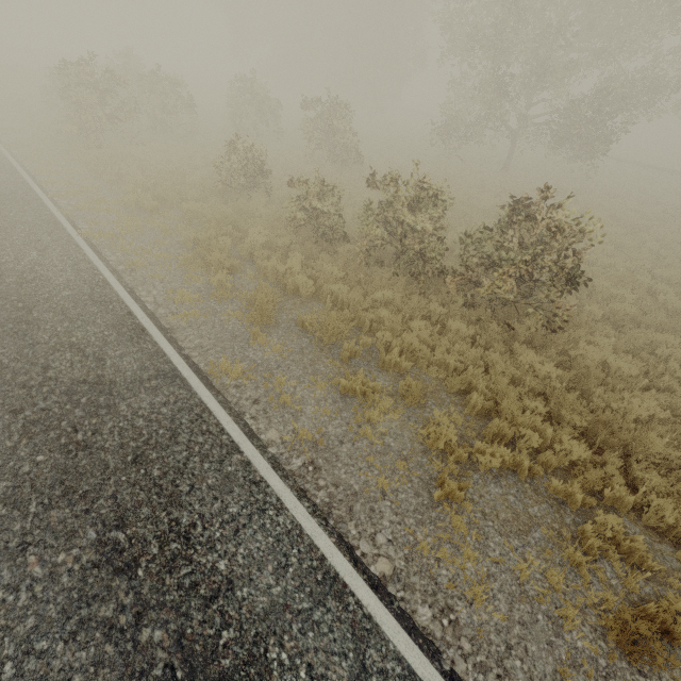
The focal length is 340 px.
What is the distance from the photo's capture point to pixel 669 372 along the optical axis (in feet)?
25.9

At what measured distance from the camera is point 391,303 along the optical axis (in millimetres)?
9008

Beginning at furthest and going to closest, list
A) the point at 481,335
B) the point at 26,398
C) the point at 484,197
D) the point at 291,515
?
the point at 484,197 → the point at 481,335 → the point at 26,398 → the point at 291,515

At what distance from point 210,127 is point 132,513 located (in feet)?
84.7

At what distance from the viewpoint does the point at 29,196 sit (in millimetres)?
10938

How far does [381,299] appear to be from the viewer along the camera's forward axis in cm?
854

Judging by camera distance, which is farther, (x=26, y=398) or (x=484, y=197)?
(x=484, y=197)

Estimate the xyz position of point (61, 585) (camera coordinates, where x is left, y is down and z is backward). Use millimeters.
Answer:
(2793, 2452, -3404)

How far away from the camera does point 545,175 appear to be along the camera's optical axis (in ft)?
74.3

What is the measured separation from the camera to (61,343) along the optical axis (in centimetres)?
602

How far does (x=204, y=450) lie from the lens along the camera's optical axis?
4.80 meters

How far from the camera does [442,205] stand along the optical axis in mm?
8867

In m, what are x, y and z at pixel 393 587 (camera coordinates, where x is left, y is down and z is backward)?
(-0.61, 2.85, -3.93)

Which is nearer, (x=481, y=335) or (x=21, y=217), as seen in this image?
(x=481, y=335)

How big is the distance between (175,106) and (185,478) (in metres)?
21.4

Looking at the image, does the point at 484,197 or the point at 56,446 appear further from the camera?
the point at 484,197

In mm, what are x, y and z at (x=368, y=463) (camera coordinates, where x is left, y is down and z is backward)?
(-427, 1862, -5160)

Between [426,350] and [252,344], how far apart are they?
3.61 meters

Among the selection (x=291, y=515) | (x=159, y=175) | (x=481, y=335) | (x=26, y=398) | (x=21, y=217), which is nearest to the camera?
(x=291, y=515)

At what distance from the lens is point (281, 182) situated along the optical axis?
15234 mm
